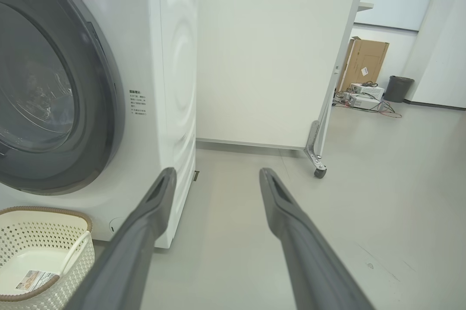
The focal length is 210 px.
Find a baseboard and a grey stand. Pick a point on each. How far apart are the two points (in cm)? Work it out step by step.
Baseboard: pixel (410, 102), depth ≈ 270.9 cm
Grey stand: pixel (319, 172), depth ≈ 103.1 cm
Difference in the image plane ≈ 232.9 cm
Depth difference = 270.9 - 103.1 = 167.8 cm
Straight-line distance = √(difference in the image plane² + depth difference²) = √(232.9² + 167.8²) = 287.1 cm
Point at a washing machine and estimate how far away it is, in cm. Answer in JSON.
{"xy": [64, 73], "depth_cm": 39.9}
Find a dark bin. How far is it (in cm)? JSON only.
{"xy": [400, 83], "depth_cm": 265.1}
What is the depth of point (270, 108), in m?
1.05
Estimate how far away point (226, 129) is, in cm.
111.9
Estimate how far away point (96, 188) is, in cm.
52.7
